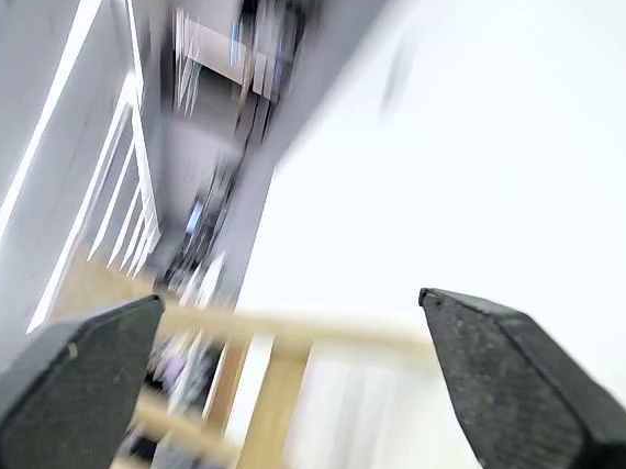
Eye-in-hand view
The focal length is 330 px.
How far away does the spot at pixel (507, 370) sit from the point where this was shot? about 63 mm
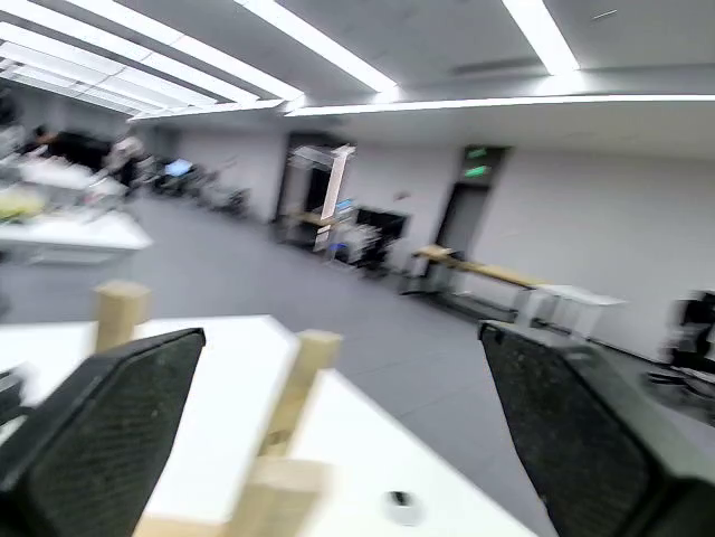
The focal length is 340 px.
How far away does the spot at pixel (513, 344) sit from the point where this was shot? about 81 mm
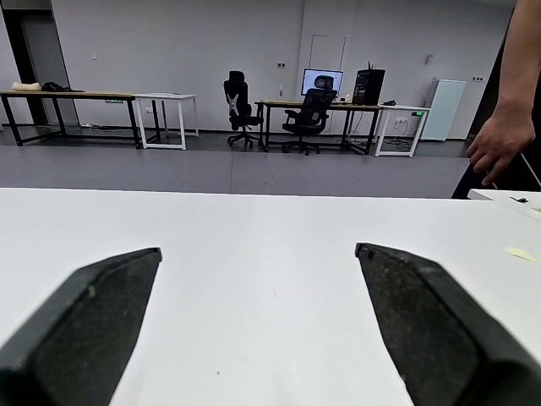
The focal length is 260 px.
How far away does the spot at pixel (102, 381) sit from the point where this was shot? about 65 mm
